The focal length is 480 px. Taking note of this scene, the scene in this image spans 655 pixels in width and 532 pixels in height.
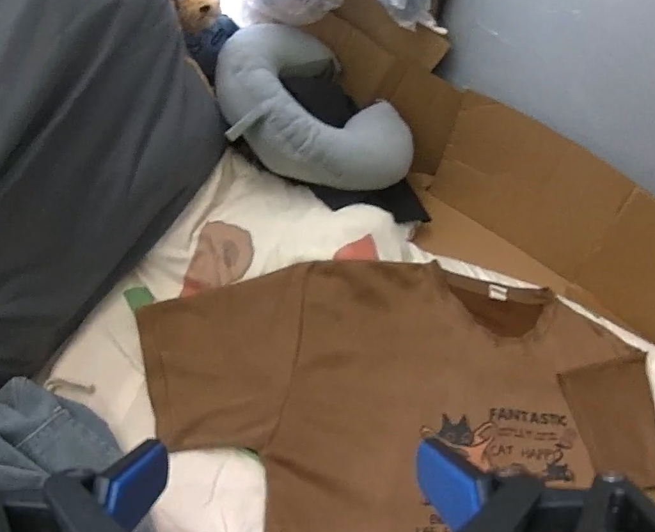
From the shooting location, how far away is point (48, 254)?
1.360 feet

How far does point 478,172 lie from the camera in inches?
28.06

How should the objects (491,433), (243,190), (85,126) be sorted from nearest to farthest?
(85,126) → (491,433) → (243,190)

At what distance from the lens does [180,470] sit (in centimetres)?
41.2

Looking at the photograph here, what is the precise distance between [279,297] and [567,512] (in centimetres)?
46.9

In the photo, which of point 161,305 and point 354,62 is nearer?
point 161,305

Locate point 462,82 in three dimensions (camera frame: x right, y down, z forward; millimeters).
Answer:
(199, -273, 649)

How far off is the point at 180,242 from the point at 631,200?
610 millimetres

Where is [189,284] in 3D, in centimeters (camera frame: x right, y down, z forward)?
(-16.2, 1.9, 54.4)

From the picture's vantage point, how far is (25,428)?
1.051ft

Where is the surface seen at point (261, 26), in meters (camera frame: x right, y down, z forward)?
(-0.084, -0.338, 0.604)

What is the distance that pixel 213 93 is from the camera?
0.564m

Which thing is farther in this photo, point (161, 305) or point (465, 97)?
point (465, 97)

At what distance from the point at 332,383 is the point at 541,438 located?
0.259 m

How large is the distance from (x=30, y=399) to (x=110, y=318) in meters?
0.153

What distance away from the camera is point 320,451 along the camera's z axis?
447mm

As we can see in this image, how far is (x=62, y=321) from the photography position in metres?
0.453

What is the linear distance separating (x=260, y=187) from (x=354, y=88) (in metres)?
0.232

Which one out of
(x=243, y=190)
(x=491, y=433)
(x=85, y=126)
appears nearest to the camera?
(x=85, y=126)

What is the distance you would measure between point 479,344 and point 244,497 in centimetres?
33.1

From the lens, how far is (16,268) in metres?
0.387

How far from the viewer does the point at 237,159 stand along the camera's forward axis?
0.614m

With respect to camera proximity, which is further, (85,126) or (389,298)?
(389,298)
